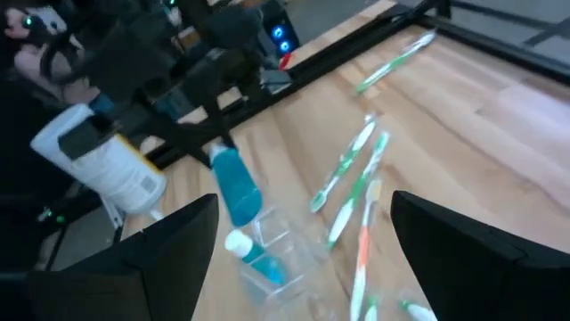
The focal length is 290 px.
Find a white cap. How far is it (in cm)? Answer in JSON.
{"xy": [238, 241], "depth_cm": 30.4}
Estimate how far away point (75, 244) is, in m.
0.621
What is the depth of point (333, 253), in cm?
35.1
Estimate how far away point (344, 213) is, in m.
0.372
